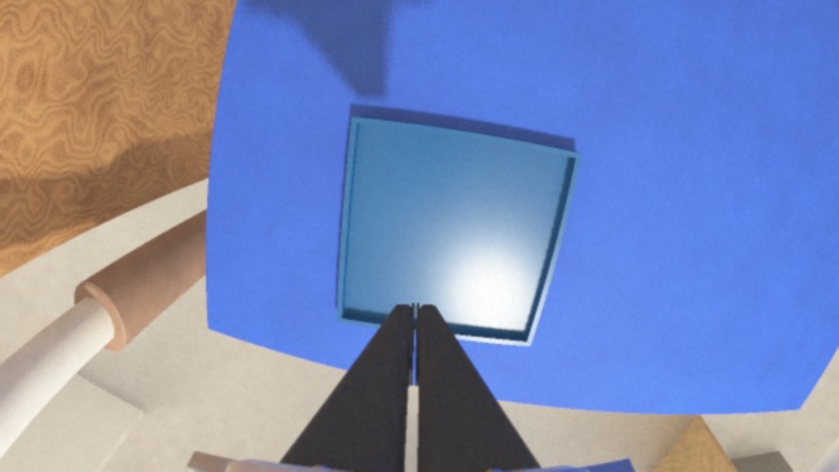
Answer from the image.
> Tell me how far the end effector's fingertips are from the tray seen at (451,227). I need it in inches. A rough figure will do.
approximately 5in
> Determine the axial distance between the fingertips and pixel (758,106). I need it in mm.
approximately 127mm
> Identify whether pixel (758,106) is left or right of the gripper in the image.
right
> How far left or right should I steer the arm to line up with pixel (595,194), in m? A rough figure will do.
right: 0.14m
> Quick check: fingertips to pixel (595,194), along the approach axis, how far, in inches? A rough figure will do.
approximately 5in
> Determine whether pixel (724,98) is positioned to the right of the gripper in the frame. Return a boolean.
true
